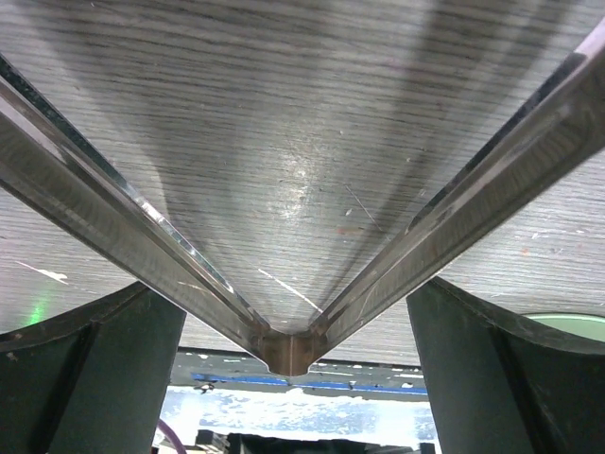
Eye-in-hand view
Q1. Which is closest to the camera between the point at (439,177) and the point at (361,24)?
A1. The point at (361,24).

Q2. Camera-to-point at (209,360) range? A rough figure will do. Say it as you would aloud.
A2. Twenty-eight centimetres.

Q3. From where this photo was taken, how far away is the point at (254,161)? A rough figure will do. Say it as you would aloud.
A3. Ten centimetres.

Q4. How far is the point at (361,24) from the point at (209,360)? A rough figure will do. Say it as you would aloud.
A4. Twenty-six centimetres.

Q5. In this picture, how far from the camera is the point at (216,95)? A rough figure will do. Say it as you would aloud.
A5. Eight centimetres.

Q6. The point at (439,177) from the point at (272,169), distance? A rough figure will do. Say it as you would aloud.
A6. Five centimetres.

